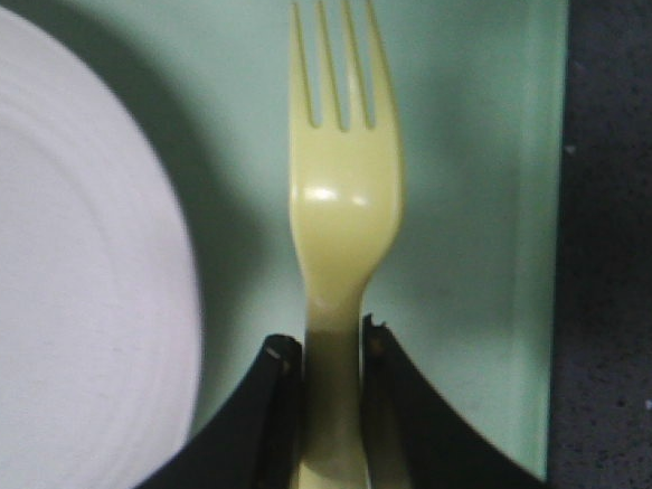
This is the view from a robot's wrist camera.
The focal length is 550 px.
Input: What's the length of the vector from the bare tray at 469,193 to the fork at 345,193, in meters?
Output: About 0.087 m.
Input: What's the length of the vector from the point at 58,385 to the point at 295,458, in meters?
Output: About 0.137 m.
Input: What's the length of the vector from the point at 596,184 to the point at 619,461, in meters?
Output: About 0.095 m.
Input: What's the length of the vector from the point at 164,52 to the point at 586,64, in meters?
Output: About 0.141 m.
